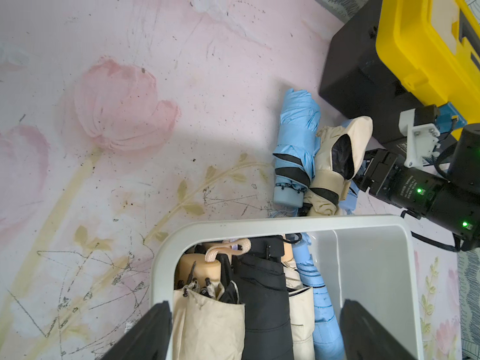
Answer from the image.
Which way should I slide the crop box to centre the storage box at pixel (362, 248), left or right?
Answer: right
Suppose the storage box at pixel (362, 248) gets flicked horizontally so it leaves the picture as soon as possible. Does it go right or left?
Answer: right
